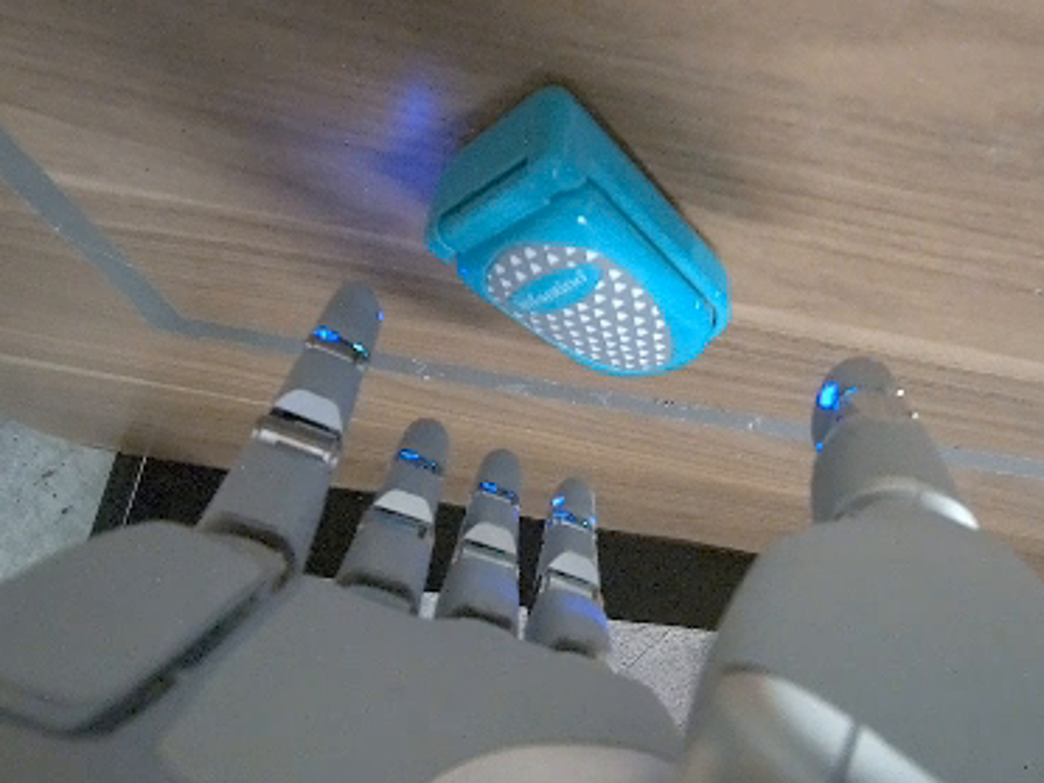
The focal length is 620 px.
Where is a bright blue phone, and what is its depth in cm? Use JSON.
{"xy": [573, 225], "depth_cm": 14.2}
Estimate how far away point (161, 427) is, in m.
0.441
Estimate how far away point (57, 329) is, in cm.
31.2
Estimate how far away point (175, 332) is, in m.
0.297
